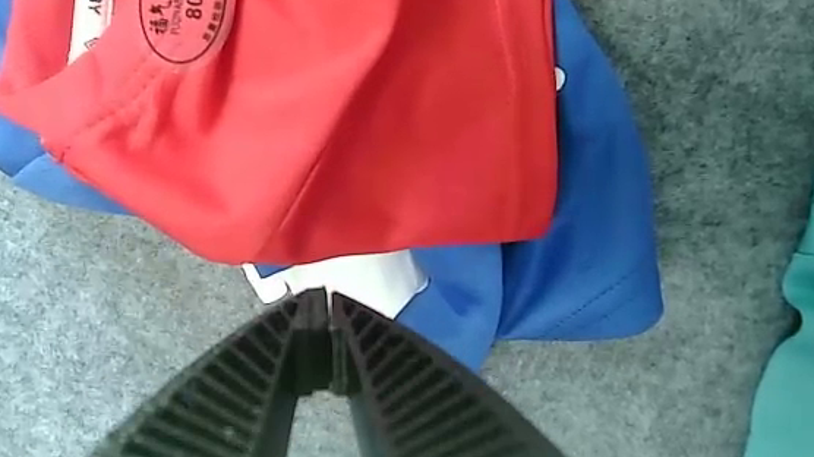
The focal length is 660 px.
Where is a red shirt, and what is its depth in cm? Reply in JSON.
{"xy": [327, 60], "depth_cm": 16.0}
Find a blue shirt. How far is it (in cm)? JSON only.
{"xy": [574, 265], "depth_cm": 21.8}
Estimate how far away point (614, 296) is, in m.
0.213
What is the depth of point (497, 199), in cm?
19.5
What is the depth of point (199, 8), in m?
0.164
